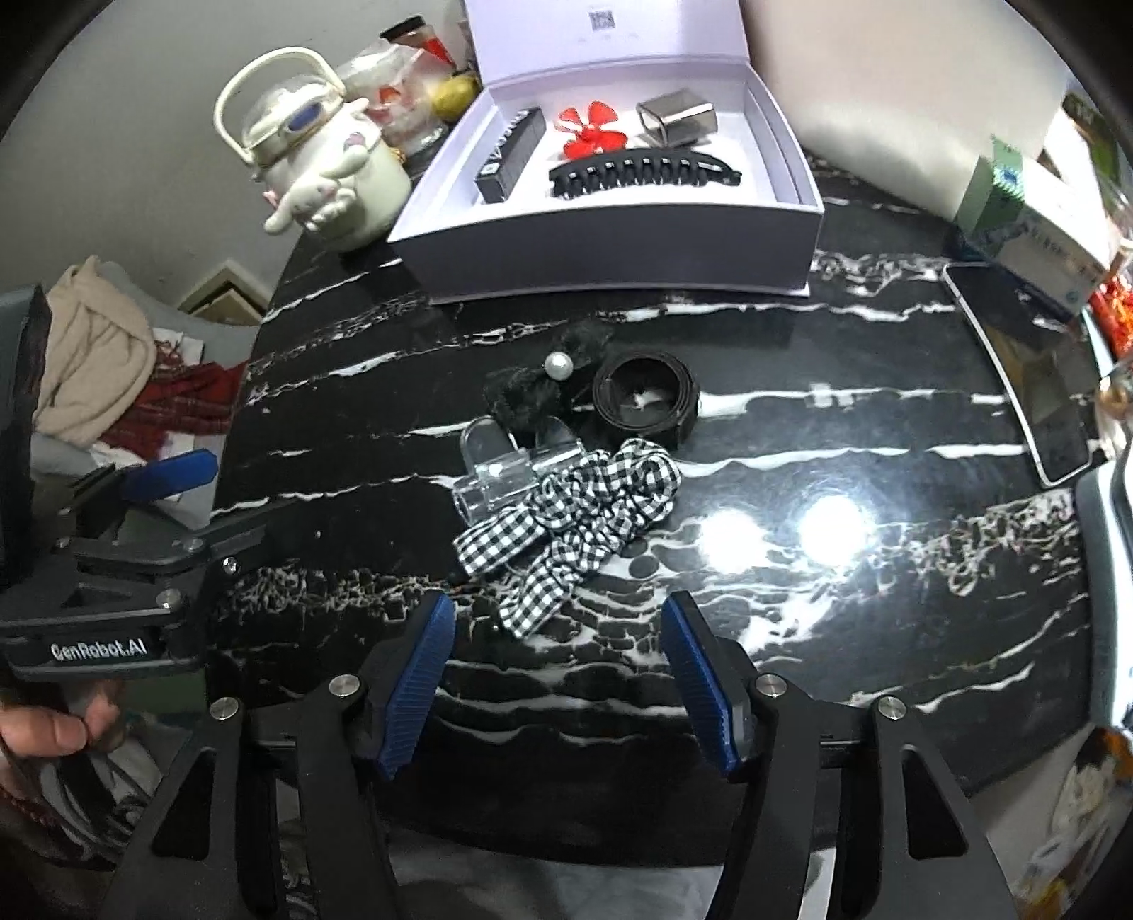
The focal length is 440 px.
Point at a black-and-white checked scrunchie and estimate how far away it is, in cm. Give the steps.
Location: (600, 502)
Endpoints: (543, 479), (602, 562)
Size in the image = √((602 − 543)² + (562 − 479)²) = 102 px
Real size ≈ 3.9 cm
Depth = focal length × real size ÷ size in the image = 440 × 3.9 ÷ 102 = 16.8 cm
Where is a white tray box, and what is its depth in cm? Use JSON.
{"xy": [772, 209], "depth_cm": 14.5}
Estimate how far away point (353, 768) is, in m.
0.055
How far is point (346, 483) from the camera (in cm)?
23.2
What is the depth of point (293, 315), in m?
0.307
